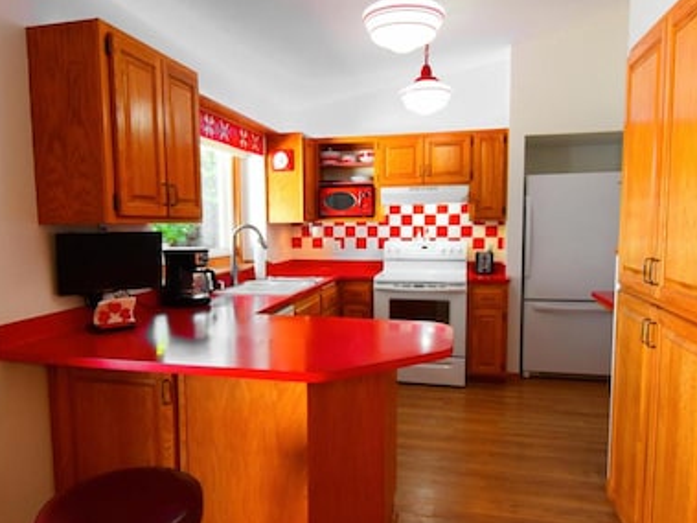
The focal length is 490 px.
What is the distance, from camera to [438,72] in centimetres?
436

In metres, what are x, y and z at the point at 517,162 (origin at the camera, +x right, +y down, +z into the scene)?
(1.34, -0.78, 4.00)

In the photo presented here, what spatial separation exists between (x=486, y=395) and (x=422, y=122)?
239cm

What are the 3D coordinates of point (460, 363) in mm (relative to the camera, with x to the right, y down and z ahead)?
(865, 799, 3823)

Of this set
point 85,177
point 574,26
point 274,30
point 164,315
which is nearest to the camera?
point 85,177

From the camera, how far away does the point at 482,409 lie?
11.1 ft

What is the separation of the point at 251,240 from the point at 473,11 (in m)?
2.32

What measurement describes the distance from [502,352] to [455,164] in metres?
1.58

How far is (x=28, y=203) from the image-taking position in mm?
1797

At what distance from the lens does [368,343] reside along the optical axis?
5.47ft

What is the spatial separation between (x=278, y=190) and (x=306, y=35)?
1.45 metres

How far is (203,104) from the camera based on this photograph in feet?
9.53

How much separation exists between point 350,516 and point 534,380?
2680 millimetres

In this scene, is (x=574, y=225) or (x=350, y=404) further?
(x=574, y=225)

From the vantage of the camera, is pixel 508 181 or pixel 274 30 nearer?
pixel 274 30

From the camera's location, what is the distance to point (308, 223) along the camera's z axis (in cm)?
454

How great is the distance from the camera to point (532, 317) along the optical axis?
401 cm

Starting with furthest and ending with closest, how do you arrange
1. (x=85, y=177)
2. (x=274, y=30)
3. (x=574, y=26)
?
(x=574, y=26) → (x=274, y=30) → (x=85, y=177)

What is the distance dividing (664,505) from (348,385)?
110 cm

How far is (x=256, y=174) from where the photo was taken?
4160mm

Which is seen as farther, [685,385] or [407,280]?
[407,280]

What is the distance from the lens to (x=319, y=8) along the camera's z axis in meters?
2.62

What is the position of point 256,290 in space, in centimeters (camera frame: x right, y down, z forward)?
(-62, 20, 326)
